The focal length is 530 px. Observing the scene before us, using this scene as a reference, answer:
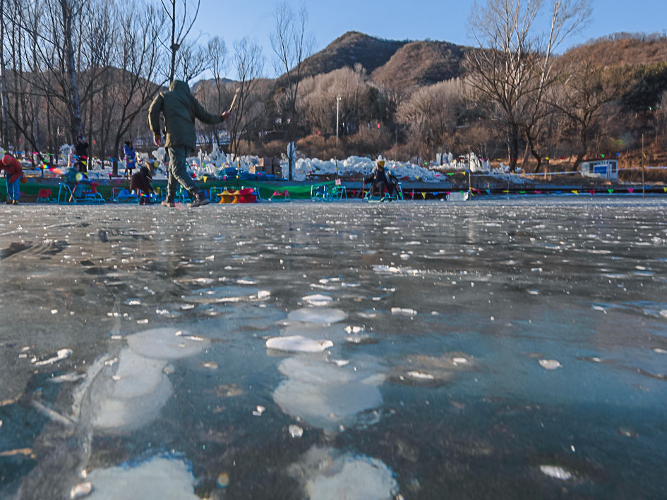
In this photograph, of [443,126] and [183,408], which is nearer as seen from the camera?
[183,408]

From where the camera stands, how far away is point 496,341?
1732 millimetres

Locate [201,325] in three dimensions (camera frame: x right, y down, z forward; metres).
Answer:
(-0.47, 0.27, 1.86)

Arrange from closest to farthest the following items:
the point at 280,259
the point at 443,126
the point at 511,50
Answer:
the point at 280,259 < the point at 511,50 < the point at 443,126

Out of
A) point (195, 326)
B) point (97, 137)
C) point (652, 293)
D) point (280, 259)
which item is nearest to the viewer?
point (195, 326)

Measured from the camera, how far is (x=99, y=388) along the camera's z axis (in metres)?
1.27

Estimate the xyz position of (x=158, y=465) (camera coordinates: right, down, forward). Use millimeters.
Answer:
(-315, 382, 935)

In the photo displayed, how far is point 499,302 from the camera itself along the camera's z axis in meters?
2.33

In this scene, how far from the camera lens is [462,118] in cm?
4633

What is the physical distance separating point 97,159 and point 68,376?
2489 cm

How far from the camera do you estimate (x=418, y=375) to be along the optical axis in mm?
1408

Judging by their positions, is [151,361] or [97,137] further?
[97,137]

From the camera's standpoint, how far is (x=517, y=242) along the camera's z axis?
4.79 metres

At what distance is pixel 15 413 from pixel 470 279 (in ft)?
7.47

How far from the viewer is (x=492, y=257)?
149 inches

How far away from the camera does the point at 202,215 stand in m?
8.67

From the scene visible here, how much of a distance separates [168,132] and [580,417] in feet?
30.6

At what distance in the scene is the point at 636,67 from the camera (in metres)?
42.4

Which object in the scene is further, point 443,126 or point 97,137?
point 443,126

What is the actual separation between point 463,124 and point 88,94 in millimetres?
33448

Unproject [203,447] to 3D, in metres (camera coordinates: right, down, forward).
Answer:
(-0.25, 0.37, 1.00)

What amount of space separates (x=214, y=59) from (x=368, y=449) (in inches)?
1040

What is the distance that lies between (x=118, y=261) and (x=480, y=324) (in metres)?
2.45
